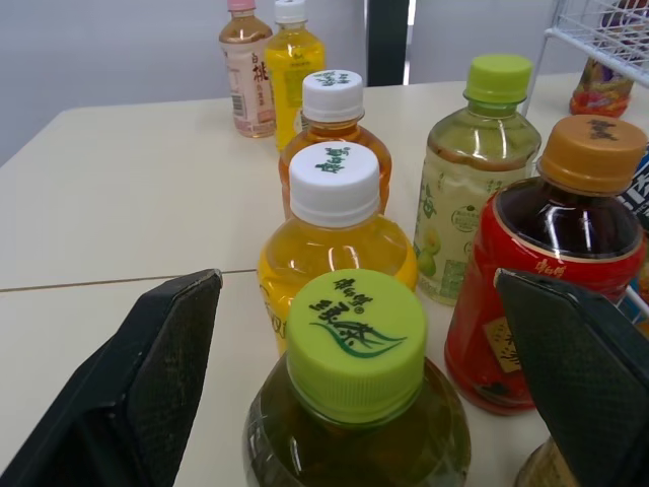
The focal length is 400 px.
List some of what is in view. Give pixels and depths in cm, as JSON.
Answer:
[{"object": "green-capped bottle", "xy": [356, 346], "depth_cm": 7.4}, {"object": "white-capped yellow bottle", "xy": [335, 237], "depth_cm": 13.6}, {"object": "red-labelled bottle", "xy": [553, 255], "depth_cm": 14.6}]

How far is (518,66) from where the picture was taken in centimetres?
19.4

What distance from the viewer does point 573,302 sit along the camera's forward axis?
0.073 metres

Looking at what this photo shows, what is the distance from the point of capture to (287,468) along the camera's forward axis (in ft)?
0.297

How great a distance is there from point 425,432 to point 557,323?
0.126 ft

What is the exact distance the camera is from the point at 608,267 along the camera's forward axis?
0.470 ft

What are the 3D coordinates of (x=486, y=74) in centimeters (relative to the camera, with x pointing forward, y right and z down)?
(19.5, 7.9, -8.3)

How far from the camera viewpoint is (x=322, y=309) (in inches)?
3.23

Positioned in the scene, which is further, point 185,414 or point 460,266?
point 460,266

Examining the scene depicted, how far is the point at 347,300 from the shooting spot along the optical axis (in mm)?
84

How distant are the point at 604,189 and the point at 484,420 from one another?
139 mm

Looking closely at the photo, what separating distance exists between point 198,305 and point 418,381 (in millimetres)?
48

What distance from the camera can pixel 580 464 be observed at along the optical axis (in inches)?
2.77

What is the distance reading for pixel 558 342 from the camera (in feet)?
0.250

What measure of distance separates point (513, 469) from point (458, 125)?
0.588 feet

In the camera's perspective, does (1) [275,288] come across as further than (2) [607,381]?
Yes

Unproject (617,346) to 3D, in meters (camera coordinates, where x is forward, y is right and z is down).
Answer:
(0.063, 0.046, 0.016)

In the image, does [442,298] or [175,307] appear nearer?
[175,307]
